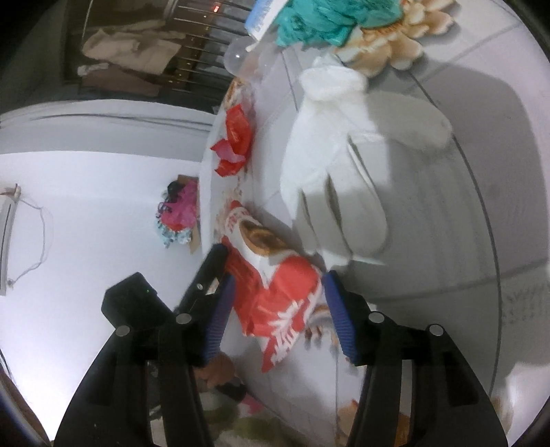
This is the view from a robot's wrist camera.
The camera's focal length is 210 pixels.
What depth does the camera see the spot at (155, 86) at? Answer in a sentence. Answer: From the lens, the spot at (155, 86) is about 1.30 metres away.
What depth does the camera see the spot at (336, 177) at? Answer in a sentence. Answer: From the lens, the spot at (336, 177) is about 0.10 metres away.
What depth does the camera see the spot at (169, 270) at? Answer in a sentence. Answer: From the lens, the spot at (169, 270) is about 1.35 metres away.
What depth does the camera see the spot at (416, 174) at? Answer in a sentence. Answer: From the lens, the spot at (416, 174) is about 0.06 metres away.
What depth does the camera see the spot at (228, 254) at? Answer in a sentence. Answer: From the lens, the spot at (228, 254) is about 0.20 metres away.
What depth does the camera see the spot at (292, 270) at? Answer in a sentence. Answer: From the lens, the spot at (292, 270) is about 0.13 metres away.
